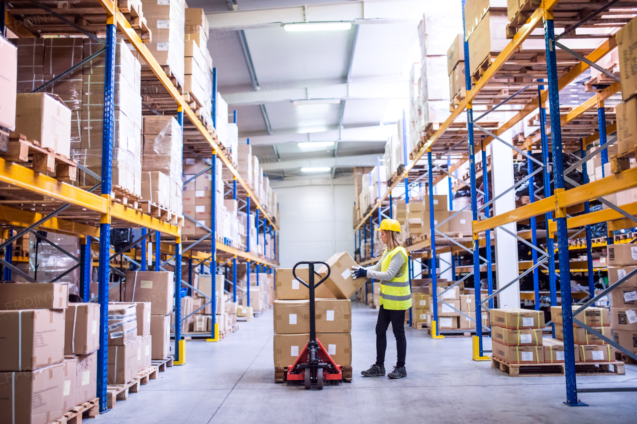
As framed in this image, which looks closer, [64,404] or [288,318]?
[64,404]

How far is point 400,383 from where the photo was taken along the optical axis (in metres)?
5.38

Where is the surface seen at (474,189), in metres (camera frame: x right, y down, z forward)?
(2.22, -0.32, 7.09)

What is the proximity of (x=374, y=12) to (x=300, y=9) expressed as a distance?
1614 mm

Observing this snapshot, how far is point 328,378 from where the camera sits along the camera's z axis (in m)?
5.32

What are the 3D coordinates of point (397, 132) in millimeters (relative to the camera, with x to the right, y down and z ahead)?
(2004, -2017, 12570)

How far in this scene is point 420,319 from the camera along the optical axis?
1109cm

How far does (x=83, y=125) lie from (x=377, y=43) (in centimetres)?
987

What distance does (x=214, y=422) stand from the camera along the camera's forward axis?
4012 millimetres

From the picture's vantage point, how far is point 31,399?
130 inches

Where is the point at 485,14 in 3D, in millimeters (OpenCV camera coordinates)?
(2139, -2534, 6379)

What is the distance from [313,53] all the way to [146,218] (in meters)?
8.85

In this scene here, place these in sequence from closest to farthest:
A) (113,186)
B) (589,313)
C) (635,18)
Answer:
(635,18), (113,186), (589,313)

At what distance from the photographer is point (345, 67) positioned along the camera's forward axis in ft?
47.1

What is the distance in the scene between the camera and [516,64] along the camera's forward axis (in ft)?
19.8

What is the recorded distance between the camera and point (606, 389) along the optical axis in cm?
450

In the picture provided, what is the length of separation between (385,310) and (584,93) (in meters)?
4.84

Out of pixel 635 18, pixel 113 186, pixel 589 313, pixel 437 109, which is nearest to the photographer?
pixel 635 18

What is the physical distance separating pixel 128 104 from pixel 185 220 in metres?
4.57

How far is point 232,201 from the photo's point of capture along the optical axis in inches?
456

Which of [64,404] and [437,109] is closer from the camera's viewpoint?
[64,404]

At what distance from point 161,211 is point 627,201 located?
6.29 meters

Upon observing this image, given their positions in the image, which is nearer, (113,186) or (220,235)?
(113,186)
